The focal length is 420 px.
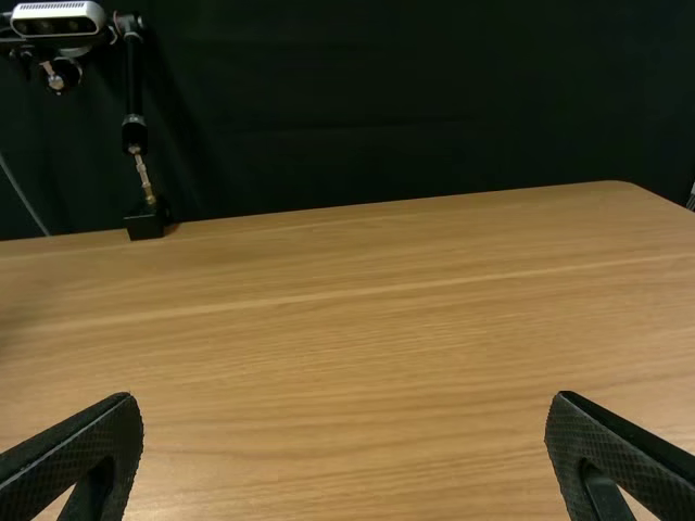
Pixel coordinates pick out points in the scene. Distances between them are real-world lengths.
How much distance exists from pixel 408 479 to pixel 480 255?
0.28m

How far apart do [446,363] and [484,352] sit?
3.3cm

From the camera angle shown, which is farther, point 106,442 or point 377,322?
point 377,322

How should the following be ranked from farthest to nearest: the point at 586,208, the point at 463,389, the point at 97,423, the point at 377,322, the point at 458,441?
the point at 586,208 → the point at 377,322 → the point at 463,389 → the point at 458,441 → the point at 97,423

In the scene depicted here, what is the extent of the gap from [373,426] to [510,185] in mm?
573

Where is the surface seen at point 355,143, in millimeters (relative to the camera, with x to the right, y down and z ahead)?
(25, -193, 684)

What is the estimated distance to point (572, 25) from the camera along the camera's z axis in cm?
61.2

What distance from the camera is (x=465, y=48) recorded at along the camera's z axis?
62.1 cm

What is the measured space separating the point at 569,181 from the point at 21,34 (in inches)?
30.92

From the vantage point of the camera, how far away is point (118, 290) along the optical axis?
0.46 meters

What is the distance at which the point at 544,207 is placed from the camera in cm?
56.8

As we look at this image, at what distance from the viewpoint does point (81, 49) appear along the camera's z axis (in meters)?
0.46

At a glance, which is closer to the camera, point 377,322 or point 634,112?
point 377,322

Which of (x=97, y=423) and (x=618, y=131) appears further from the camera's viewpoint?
(x=618, y=131)

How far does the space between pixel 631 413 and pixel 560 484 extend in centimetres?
24.0

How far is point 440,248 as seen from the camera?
491 millimetres

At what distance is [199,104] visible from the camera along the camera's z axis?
0.65m

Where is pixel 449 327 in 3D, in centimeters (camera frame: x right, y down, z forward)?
(9.4, 5.6, 36.5)

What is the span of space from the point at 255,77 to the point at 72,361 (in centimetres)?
46.6

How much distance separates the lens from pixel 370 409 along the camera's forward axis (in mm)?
293

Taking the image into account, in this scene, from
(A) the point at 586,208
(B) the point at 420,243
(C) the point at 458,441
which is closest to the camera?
(C) the point at 458,441

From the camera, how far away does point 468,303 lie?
392 mm

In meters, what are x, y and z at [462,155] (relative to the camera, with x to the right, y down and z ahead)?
(0.201, -0.177, 0.697)
